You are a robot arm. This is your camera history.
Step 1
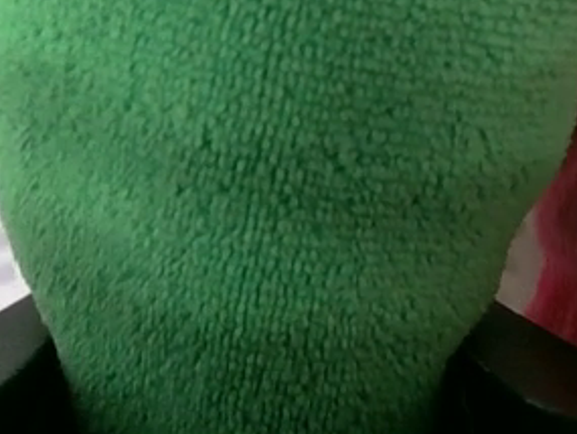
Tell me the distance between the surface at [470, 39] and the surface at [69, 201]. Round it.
Roughly 0.04 m
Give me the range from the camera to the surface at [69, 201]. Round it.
Roughly 0.08 m
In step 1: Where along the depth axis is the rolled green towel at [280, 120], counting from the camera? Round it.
Roughly 0.07 m
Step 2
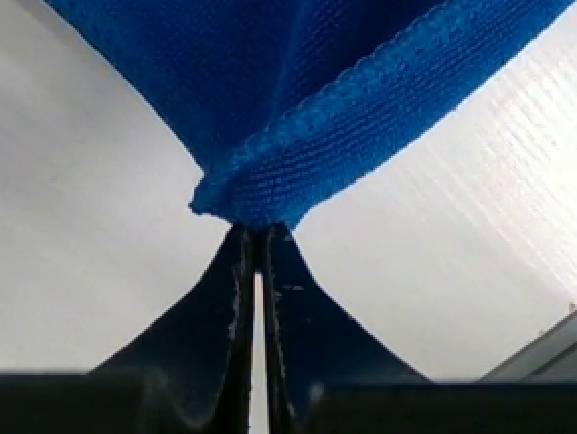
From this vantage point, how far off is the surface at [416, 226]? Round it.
Roughly 0.24 m
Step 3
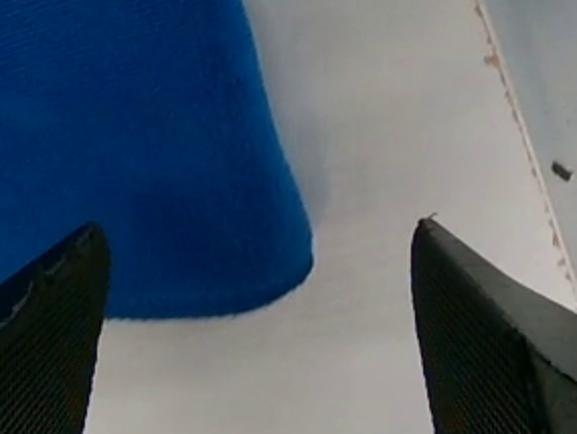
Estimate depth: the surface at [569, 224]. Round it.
Roughly 0.18 m
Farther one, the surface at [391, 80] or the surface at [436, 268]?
The surface at [391, 80]
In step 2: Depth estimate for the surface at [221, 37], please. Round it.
Roughly 0.17 m
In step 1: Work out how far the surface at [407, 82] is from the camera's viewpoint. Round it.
Roughly 0.07 m
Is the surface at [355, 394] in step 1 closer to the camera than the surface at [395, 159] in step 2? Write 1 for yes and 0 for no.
1
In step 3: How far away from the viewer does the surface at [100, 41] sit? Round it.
Roughly 0.16 m
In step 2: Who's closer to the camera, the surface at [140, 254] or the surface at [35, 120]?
The surface at [35, 120]
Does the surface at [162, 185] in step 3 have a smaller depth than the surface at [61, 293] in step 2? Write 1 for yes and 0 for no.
1
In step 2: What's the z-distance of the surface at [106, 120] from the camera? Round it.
Roughly 0.20 m
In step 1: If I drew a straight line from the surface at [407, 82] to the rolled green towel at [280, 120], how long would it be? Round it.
Roughly 0.01 m
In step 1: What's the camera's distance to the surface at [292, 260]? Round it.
Roughly 0.07 m
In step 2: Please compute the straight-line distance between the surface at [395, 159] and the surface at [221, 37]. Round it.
Roughly 0.07 m
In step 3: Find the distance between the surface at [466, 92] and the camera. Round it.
Roughly 0.16 m
